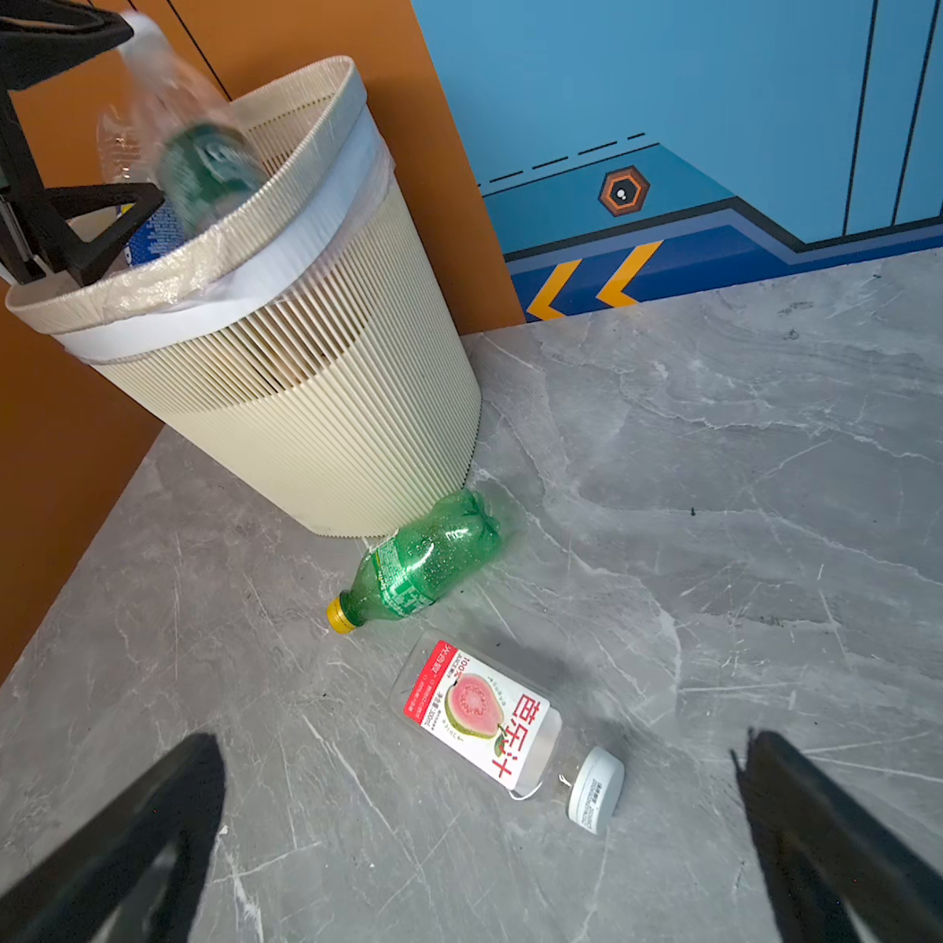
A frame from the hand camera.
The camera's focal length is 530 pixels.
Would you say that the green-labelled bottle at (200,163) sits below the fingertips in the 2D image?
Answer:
No.
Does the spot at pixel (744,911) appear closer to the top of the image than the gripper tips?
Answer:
No.
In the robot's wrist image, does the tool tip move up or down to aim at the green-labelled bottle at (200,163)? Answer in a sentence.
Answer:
As shown by the wrist cam, the gripper reaches the green-labelled bottle at (200,163) in aim by moving up.
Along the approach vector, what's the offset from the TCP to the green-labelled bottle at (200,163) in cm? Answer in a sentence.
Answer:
Along the tool axis, the green-labelled bottle at (200,163) sits beyond the tool tip by 30.4 cm.
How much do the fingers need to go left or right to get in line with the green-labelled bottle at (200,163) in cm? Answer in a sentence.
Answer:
Seen from the wrist camera, the green-labelled bottle at (200,163) is offset from the fingertips by 16.6 cm to the left.
